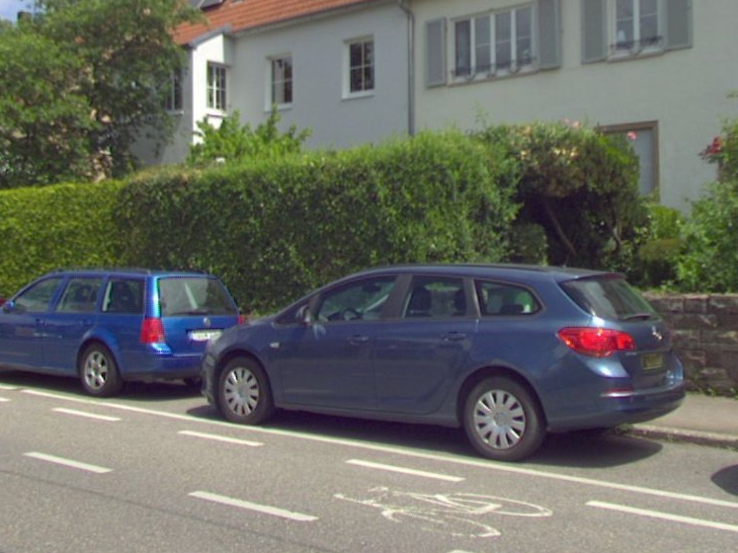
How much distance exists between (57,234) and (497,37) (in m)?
13.6

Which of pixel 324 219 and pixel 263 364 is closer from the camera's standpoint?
pixel 263 364

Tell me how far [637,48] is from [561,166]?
7.05 metres

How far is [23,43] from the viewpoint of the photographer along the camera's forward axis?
25.2 m

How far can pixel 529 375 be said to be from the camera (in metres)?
7.49

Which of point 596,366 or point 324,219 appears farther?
point 324,219

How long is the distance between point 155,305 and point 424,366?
12.7 ft

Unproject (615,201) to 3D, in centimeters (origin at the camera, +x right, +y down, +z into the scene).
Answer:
(381, -114, 1555)

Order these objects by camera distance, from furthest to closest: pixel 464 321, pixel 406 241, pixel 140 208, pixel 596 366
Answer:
pixel 140 208
pixel 406 241
pixel 464 321
pixel 596 366

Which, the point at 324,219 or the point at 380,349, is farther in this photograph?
the point at 324,219

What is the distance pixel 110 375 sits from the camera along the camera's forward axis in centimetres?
1070

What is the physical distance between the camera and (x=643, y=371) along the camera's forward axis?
7.53 metres

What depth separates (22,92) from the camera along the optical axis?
21.3 metres

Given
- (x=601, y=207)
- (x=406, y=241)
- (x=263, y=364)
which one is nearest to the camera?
(x=263, y=364)

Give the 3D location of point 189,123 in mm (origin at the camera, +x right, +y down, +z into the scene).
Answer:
(-4911, -4047, 26406)

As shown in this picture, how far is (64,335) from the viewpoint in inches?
444

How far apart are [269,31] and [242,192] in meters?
12.1

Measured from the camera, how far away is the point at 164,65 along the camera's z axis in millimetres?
23437

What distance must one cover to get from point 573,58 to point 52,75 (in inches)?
453

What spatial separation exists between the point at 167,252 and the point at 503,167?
5830mm

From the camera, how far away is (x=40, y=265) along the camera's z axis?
1860cm

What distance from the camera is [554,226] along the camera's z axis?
605 inches

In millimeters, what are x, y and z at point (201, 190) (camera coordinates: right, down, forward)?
(-2709, -1360, 15679)
